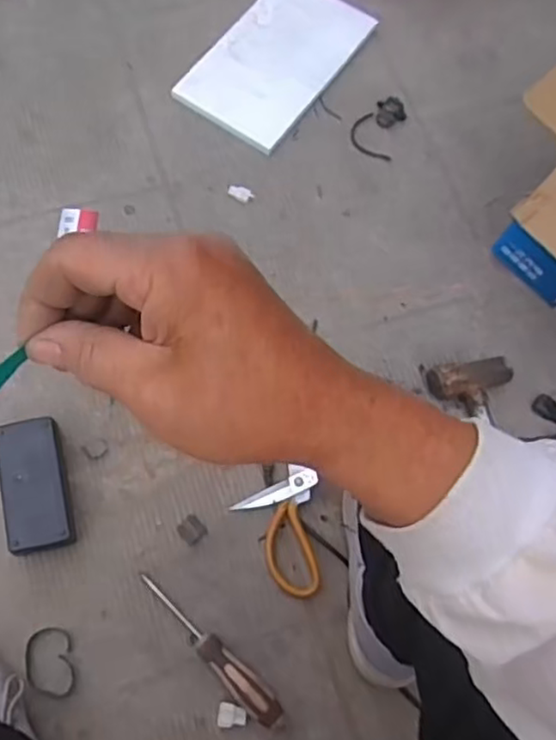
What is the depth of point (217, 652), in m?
0.69
